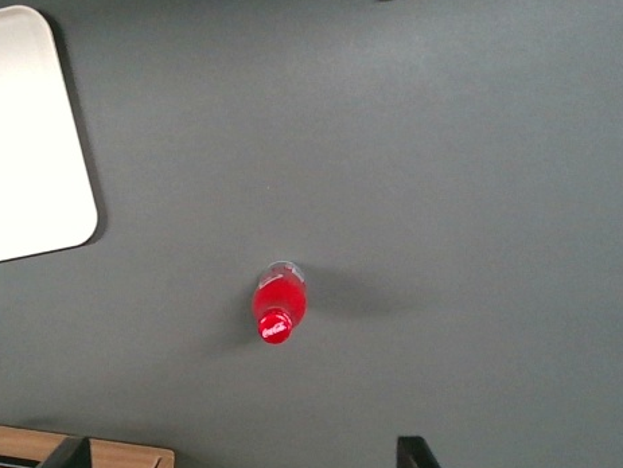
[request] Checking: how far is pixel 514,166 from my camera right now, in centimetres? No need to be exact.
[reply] 59
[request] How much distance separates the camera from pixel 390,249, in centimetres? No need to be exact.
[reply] 61
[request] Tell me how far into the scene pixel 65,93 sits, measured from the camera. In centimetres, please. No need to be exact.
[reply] 58
